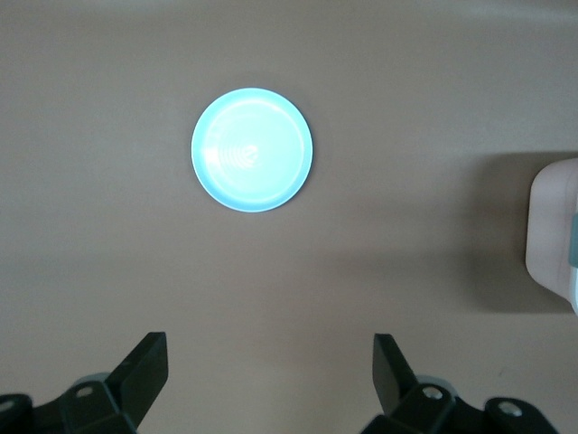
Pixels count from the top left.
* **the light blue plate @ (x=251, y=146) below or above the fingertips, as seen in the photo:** above
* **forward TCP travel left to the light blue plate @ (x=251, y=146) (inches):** 15
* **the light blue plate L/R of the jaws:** left
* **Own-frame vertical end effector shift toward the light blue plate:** up
